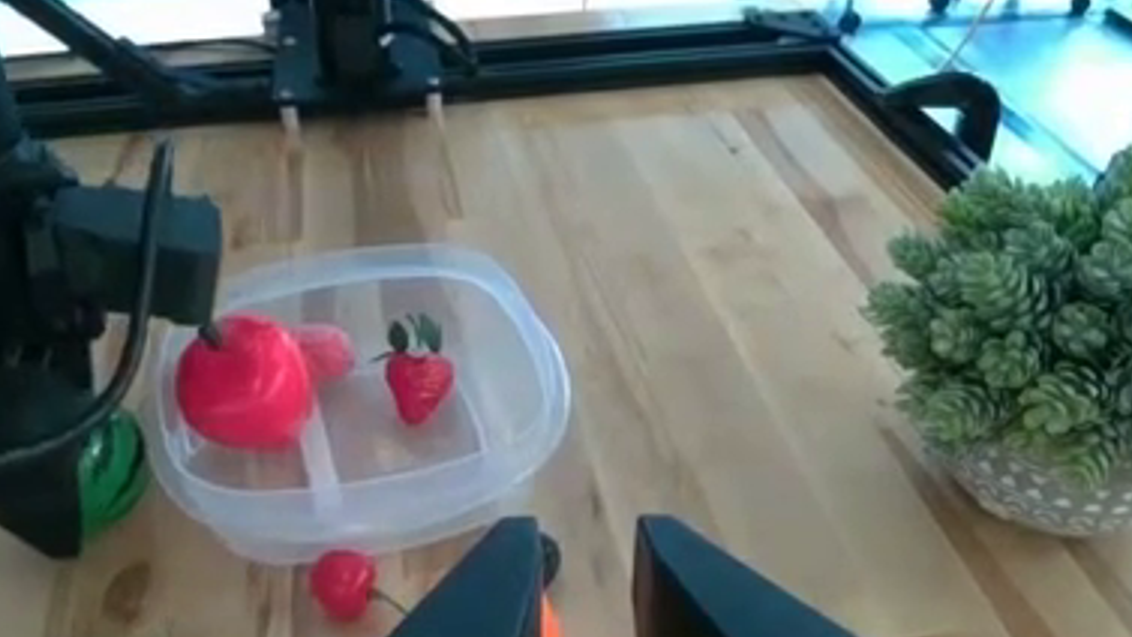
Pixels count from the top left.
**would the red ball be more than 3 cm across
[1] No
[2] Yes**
[2]

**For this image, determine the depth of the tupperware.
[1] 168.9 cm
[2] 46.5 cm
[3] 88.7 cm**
[2]

